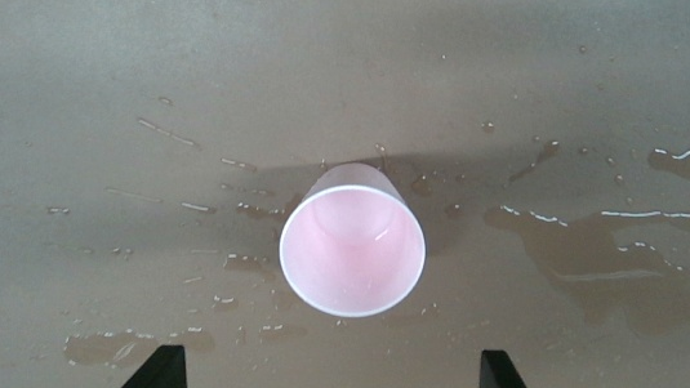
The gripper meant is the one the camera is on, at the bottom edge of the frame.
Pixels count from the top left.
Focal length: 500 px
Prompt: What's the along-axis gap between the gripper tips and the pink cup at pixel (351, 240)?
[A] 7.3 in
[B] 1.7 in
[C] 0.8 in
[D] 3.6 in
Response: A

